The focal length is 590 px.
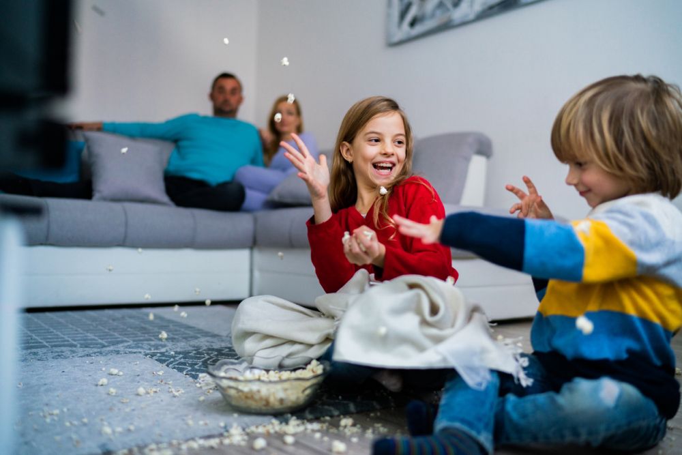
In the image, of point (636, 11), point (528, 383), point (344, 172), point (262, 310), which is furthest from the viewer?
point (636, 11)

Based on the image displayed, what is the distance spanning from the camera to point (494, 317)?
2334 millimetres

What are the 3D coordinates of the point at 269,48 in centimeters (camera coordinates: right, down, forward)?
(-55, -138, 451)

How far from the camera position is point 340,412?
1136 mm

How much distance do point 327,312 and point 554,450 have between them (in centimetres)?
53

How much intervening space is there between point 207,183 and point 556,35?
6.10ft

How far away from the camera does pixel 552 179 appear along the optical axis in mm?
2623

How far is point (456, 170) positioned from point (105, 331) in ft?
5.08

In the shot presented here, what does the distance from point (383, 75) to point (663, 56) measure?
5.19ft

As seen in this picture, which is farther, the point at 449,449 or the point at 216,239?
the point at 216,239

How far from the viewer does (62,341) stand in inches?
69.6

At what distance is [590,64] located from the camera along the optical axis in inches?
97.5

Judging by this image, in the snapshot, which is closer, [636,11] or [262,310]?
[262,310]

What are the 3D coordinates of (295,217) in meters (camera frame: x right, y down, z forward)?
(-0.21, -0.05, 2.66)

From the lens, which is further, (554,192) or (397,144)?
(554,192)

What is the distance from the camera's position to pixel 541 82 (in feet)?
8.74

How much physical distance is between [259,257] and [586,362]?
7.26 feet

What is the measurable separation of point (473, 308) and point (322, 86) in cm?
304

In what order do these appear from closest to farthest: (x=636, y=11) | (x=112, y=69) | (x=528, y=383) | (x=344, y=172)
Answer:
(x=528, y=383) → (x=344, y=172) → (x=636, y=11) → (x=112, y=69)

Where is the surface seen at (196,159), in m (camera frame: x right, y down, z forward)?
(-0.81, -0.38, 3.25)

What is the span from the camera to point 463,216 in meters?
0.93

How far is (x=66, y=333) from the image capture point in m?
1.92

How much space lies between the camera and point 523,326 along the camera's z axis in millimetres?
2379
